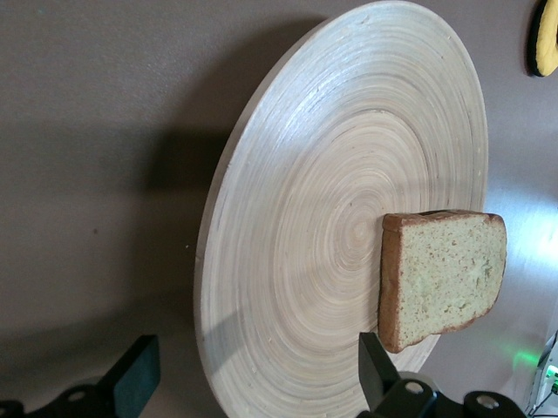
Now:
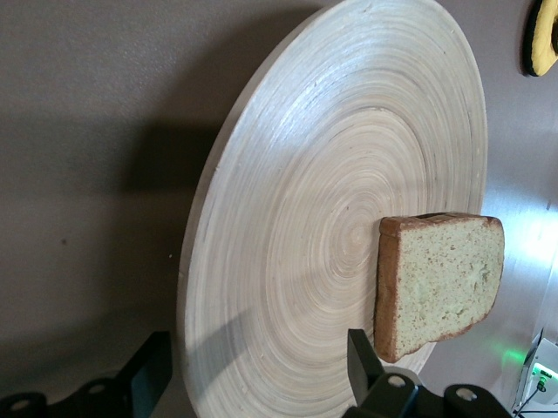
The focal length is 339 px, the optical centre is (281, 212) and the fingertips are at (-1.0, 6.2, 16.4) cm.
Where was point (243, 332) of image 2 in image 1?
[253, 316]
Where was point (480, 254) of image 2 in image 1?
[482, 250]
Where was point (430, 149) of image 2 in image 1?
[431, 148]
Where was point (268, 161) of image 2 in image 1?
[274, 160]
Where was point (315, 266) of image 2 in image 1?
[320, 259]
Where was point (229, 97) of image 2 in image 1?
[239, 103]
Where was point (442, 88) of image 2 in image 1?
[441, 90]
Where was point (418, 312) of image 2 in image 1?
[421, 304]
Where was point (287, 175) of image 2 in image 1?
[292, 173]
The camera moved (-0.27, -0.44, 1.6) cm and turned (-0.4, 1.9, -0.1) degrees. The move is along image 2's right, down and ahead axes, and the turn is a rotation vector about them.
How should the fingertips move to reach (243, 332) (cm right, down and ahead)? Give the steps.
Same point in image 1: (253, 316)
Lens distortion: small
Without the rotation = (253, 316) rotated by (0.4, -1.9, 0.1) degrees = (242, 314)
Shift in y = 314 - 332 = -18 px
Pixels from centre = 314 - 212 = 102 px
Depth = (focal length * move down - pixels from centre * move ahead) / shift = (339 * (-0.44) - 102 * 1.6) / (-18) = (-149.16 - 163.2) / (-18) = -312.36 / (-18) = 17.4 cm
Right of the camera = (x - centre x) * depth / focal length = (243 - 281) * 17.4 / 339 = -2.0 cm
Down from the camera = (y - centre y) * depth / focal length = (332 - 212) * 17.4 / 339 = 6.2 cm
From the fingertips = (right, down, depth) - fingertips = (-2.0, 6.2, 17.4) - (-1.0, 6.2, 16.4) = (-1.0, 0.0, 1.0) cm
Between the fingers? maybe
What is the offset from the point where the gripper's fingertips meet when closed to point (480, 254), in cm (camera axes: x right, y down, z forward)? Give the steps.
Same point in image 1: (482, 250)
Lens distortion: small
Without the rotation = (482, 250) rotated by (0.4, -1.9, 0.1) degrees = (467, 247)
Shift in x = 467 - 480 = -13 px
Pixels from centre = 467 - 281 = 186 px
Depth = (focal length * move right - pixels from centre * move ahead) / shift = (339 * (-0.27) - 186 * 1.6) / (-13) = (-91.53 - 297.6) / (-13) = -389.13 / (-13) = 29.9 cm
Right of the camera: about 17.7 cm
Down from the camera: about 3.8 cm
From the fingertips = (right, down, depth) - fingertips = (17.7, 3.8, 29.9) - (-1.0, 6.2, 16.4) = (18.7, -2.4, 13.5) cm
Between the fingers? no
